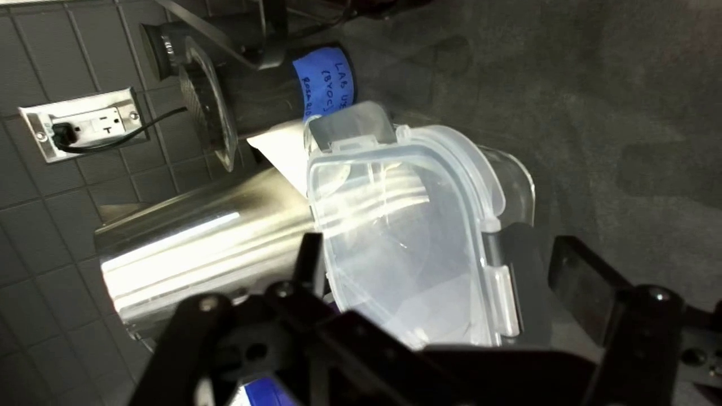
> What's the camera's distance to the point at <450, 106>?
about 27.0 cm
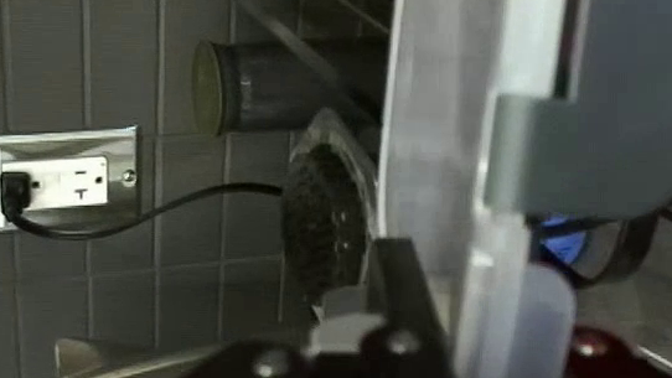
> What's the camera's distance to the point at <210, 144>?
about 62.9 cm
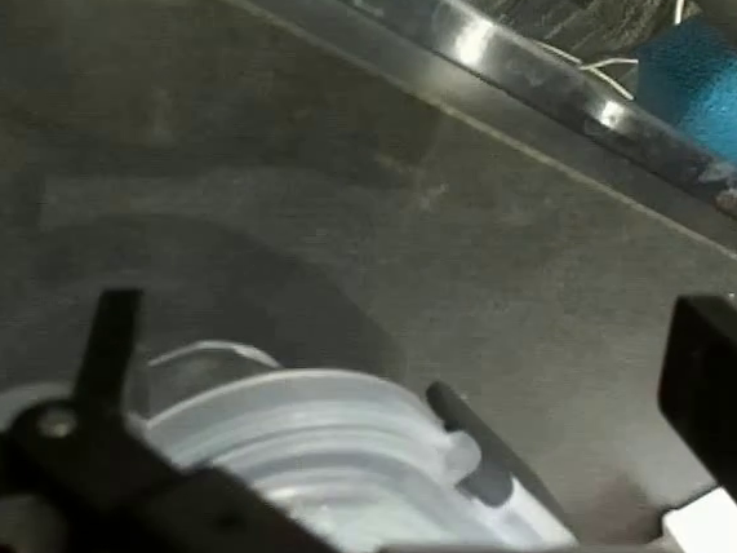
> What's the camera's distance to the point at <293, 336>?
about 23.3 cm
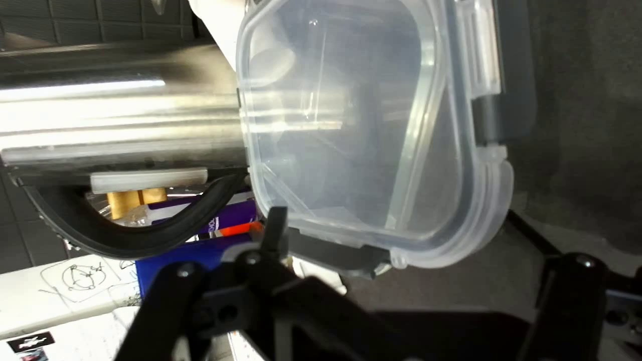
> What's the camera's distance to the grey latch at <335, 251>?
about 18.1 cm
